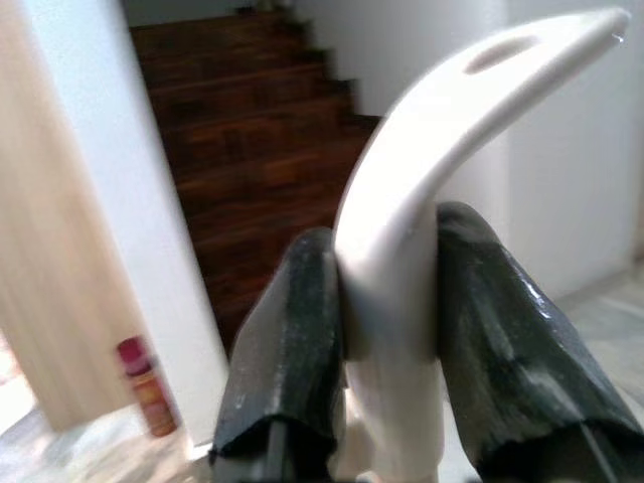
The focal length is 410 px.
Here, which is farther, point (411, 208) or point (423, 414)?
point (423, 414)

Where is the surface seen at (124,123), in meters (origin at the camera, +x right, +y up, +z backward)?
(-0.412, 0.237, -0.851)

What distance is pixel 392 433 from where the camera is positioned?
0.091m

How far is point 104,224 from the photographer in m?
0.858

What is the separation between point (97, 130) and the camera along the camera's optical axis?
83.6 cm

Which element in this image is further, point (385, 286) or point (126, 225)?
point (126, 225)

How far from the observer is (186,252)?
3.039 ft

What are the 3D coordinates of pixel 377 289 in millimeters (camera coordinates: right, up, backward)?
(10, -9, -72)

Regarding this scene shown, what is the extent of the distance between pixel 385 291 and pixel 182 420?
1.112 m

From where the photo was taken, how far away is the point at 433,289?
74mm

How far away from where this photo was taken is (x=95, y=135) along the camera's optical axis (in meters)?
0.836

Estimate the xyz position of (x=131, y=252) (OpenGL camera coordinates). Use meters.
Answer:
(-0.411, -0.034, -0.881)

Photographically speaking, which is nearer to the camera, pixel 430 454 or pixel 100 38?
pixel 430 454

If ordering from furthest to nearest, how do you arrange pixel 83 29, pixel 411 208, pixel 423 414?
1. pixel 83 29
2. pixel 423 414
3. pixel 411 208

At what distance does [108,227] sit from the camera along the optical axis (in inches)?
33.76

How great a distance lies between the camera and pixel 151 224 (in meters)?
0.885

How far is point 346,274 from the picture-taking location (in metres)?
0.073

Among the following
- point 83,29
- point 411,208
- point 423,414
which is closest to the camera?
point 411,208

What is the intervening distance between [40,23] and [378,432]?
40.35 inches

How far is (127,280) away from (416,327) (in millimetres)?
927

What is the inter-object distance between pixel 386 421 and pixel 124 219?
0.893m

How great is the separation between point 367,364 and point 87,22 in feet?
3.274
